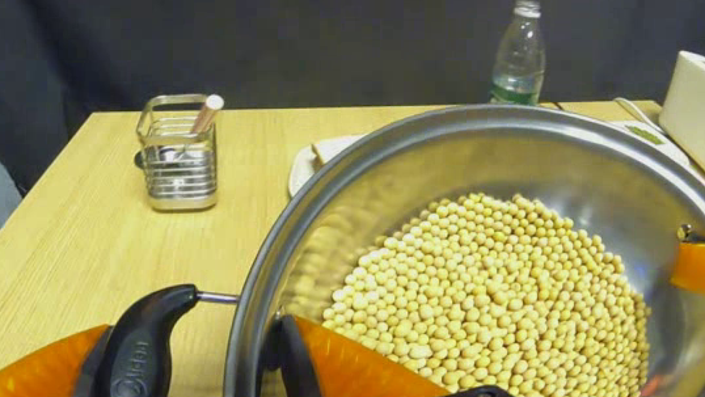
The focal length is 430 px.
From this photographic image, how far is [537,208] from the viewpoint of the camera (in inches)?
9.19

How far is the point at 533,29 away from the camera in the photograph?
0.441 metres

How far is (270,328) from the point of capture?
13.3 cm

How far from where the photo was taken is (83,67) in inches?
24.74

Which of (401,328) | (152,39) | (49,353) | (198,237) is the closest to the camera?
(49,353)

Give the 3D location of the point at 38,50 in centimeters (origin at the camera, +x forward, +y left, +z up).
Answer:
(57.2, 57.4, 30.6)

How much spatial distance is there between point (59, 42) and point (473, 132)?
2.492 feet

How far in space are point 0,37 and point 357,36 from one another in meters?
0.656

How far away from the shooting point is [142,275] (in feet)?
1.057

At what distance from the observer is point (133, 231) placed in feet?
1.187

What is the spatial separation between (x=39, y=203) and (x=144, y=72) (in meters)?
0.415

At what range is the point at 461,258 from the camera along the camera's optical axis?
0.692 ft

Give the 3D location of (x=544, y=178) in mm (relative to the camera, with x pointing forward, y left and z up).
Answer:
(234, -117, 7)

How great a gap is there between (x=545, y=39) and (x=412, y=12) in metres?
0.259

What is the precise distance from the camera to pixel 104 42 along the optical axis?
0.600 m

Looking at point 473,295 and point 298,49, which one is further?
point 298,49

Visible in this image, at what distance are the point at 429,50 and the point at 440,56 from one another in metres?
0.027

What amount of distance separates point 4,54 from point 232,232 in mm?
606

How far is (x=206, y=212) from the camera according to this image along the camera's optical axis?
0.402m

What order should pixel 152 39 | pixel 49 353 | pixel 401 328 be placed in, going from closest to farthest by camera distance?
pixel 49 353 → pixel 401 328 → pixel 152 39

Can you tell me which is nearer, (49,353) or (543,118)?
(49,353)

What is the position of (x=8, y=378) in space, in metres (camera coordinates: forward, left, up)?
(0.075, 0.080, -0.062)

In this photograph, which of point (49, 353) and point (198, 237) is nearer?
point (49, 353)
